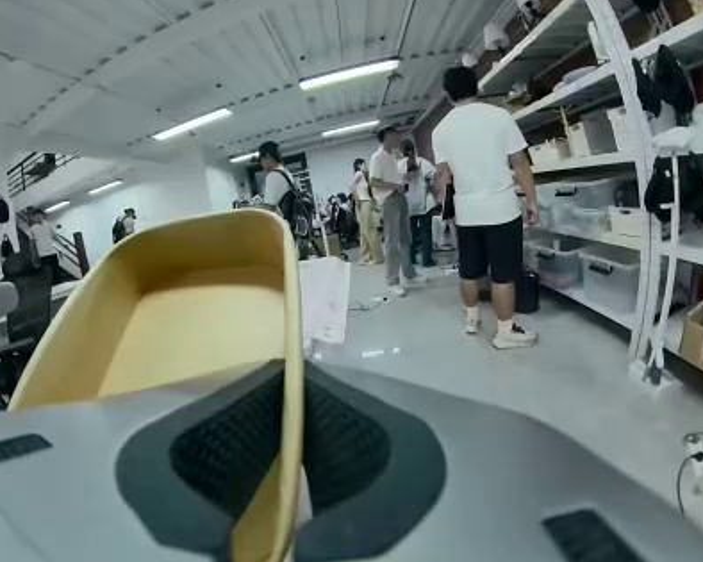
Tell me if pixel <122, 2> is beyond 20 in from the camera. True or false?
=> True
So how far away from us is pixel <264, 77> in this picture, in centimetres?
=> About 292.1 cm
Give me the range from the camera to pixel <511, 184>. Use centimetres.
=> About 145.8 cm
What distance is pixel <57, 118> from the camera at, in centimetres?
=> About 157.2 cm
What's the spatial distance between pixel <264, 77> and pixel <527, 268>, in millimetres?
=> About 3831 mm
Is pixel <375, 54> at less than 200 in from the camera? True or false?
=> True
